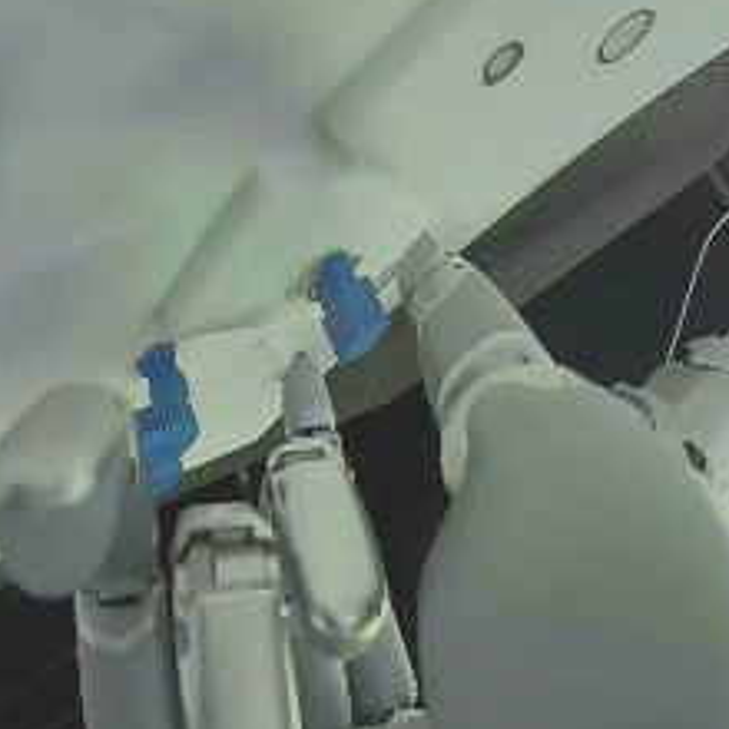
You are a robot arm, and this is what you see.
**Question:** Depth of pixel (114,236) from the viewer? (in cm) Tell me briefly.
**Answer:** In camera coordinates, pixel (114,236) has a depth of 9.5 cm.

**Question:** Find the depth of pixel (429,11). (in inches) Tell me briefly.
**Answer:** The distance between the lens and pixel (429,11) is 3.5 in.

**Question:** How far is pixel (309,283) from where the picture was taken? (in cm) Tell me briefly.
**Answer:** The z-distance from the camera to pixel (309,283) is 16.0 cm.

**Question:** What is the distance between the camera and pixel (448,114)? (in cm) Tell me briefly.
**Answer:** Seen from the camera, pixel (448,114) lies at a depth of 11.5 cm.

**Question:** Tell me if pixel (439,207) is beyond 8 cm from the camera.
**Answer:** Yes.

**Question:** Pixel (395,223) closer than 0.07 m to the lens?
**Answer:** No.

